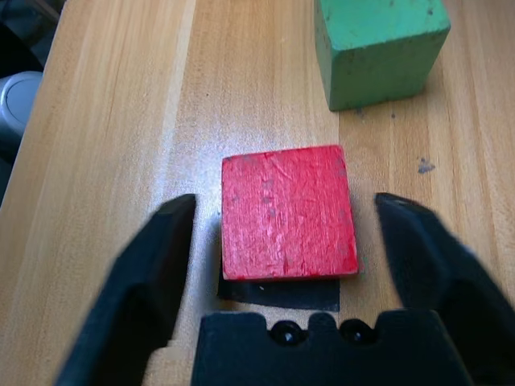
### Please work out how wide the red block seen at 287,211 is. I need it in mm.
Around 41 millimeters.

